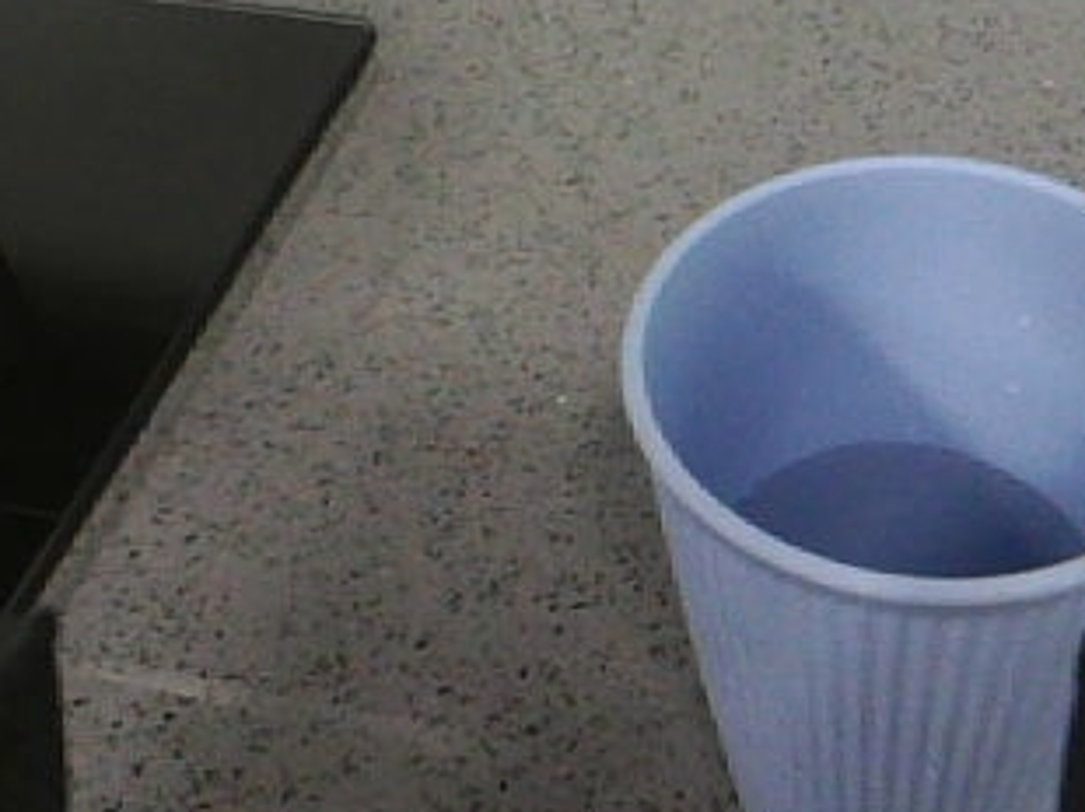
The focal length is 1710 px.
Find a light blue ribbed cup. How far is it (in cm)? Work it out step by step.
Pixel: (922, 306)
Edges: (731, 778), (1038, 176)
Apparent size = sqrt((1038 - 731)^2 + (778 - 176)^2) = 676 px
Actual size ≈ 10.8 cm
Depth = focal length * actual size / apparent size = 1710 * 10.8 / 676 = 27.3 cm
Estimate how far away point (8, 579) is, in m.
0.345
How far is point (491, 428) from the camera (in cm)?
37.2
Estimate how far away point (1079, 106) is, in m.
0.433
